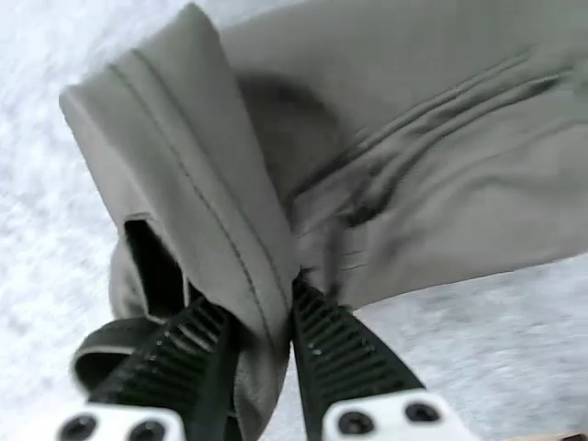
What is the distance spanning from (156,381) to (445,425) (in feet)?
0.178

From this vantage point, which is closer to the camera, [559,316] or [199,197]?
[199,197]

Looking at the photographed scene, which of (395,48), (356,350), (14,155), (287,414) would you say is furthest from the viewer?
(287,414)

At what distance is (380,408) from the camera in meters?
0.074

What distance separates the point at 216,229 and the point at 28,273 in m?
0.157

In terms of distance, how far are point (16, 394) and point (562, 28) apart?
31.4 centimetres

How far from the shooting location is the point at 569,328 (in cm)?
22.7

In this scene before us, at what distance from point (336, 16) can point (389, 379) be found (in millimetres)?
118

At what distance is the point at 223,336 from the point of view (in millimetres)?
99

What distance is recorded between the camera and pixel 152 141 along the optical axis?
0.095 meters

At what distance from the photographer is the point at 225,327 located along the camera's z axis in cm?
10.2

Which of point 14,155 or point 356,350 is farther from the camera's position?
point 14,155

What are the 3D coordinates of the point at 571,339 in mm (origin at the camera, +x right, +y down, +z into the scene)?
(159, 68, 230)

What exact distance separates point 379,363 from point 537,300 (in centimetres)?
17.6

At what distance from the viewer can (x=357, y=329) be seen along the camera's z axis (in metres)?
0.098

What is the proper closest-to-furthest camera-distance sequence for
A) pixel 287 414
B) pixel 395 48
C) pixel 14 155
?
pixel 395 48 < pixel 14 155 < pixel 287 414

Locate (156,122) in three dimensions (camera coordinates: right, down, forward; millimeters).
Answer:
(-29, -21, 96)

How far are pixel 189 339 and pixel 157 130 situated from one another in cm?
4.8

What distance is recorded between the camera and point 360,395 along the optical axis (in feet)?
0.263

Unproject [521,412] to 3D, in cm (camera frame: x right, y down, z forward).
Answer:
(14.1, 11.7, 24.7)

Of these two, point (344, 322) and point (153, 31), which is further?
point (153, 31)

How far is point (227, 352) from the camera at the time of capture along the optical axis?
0.328 ft

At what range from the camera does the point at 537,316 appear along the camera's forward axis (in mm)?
224
